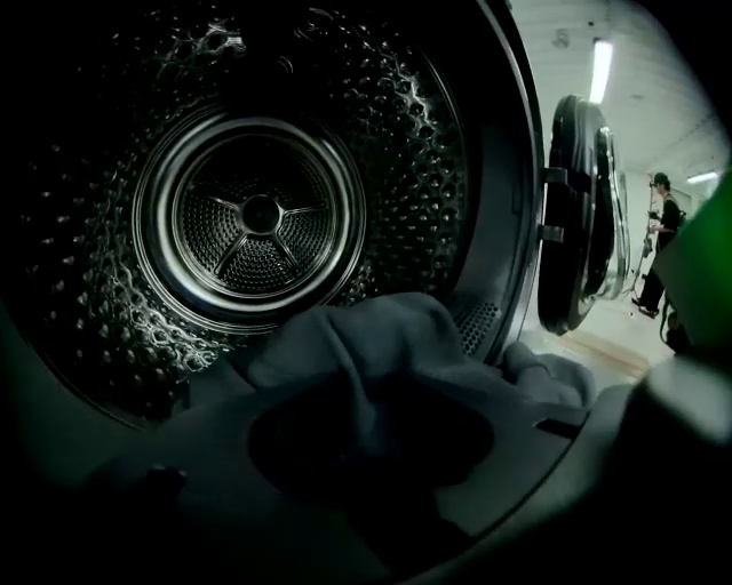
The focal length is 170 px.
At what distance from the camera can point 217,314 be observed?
0.33 meters

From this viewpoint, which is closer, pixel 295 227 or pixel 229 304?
pixel 229 304

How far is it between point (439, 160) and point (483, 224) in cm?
18.4

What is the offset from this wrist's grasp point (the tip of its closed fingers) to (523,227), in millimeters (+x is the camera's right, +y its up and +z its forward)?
(165, 123, 36)

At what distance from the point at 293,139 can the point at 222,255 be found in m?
0.33

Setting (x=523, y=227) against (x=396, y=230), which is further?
(x=396, y=230)

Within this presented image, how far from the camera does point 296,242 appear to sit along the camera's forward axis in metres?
0.44

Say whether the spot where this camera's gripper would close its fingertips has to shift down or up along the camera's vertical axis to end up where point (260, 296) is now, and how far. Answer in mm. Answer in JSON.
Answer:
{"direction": "up", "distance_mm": 39}

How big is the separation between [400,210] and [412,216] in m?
0.04

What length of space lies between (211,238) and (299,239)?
0.719 ft

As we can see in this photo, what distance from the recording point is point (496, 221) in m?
0.17

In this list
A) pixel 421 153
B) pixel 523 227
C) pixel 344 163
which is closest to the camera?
pixel 523 227

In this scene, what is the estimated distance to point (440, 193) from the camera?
1.009 ft

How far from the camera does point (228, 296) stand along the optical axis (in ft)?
1.16

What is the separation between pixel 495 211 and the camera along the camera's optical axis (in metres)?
0.17

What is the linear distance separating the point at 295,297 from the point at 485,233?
445mm

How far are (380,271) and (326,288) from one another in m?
0.16

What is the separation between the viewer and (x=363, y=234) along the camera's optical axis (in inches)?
20.10

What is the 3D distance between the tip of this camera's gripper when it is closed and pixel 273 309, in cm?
39.0

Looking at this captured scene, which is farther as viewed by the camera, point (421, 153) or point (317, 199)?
point (317, 199)

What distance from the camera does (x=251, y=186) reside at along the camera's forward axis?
0.33 meters

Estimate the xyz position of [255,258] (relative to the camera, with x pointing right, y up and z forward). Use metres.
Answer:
(-0.279, 0.081, 0.384)

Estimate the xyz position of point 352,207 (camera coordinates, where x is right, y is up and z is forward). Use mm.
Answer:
(-42, 247, 477)

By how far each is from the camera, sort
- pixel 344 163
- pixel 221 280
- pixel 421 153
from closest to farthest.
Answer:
1. pixel 421 153
2. pixel 221 280
3. pixel 344 163

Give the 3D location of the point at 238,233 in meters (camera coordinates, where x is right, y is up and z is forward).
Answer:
(-0.305, 0.136, 0.342)

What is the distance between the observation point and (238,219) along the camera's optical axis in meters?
0.33

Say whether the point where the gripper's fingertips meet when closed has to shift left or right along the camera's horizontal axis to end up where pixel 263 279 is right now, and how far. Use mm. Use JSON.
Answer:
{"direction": "left", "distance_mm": 276}
